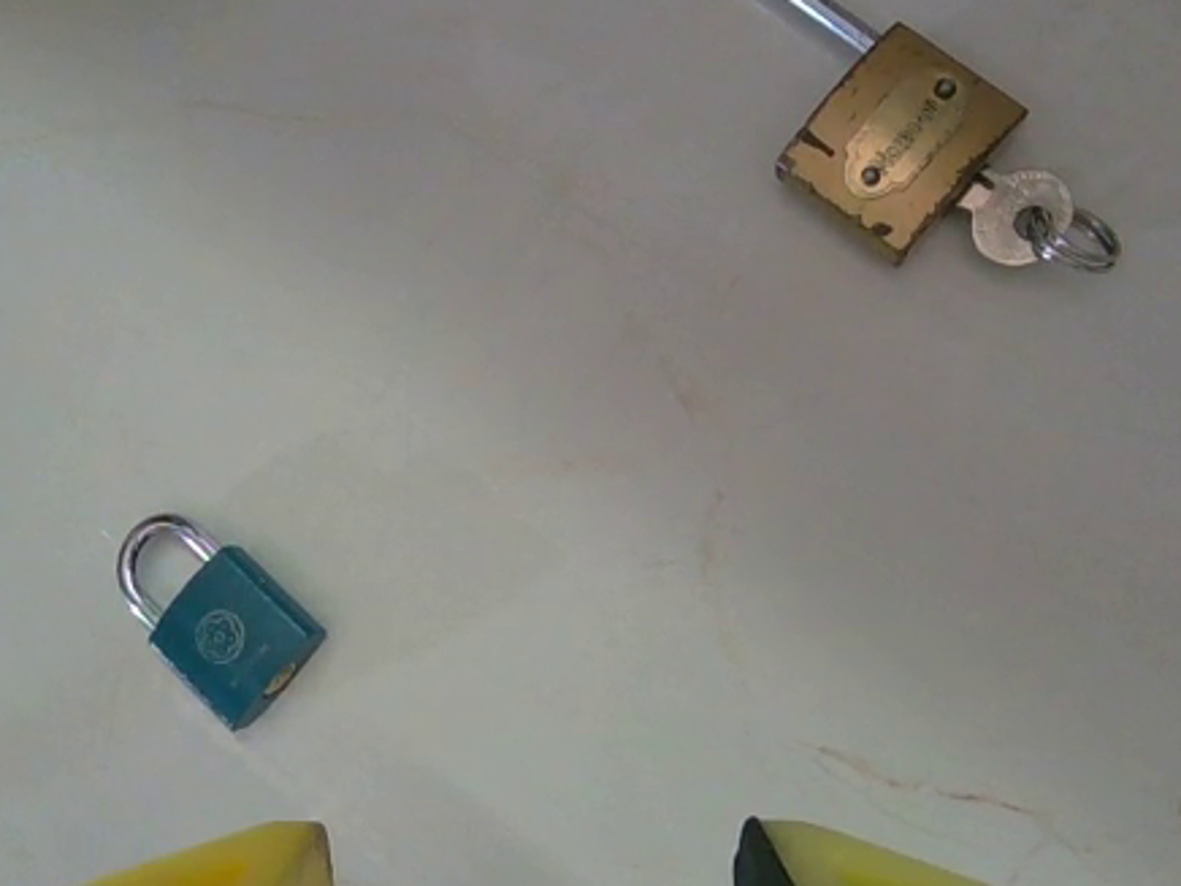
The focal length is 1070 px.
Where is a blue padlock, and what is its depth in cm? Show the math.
Position in the image: (237, 638)
Edge pixels: (163, 655), (255, 563)
Apparent size = sqrt((255 - 163)**2 + (655 - 563)**2) = 130 px
True size ~ 2.4 cm
Depth = focal length * true size / apparent size = 1070 * 2.4 / 130 = 19.8 cm
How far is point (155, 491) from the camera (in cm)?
21.0
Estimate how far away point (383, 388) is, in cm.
19.9
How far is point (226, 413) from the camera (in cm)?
20.7
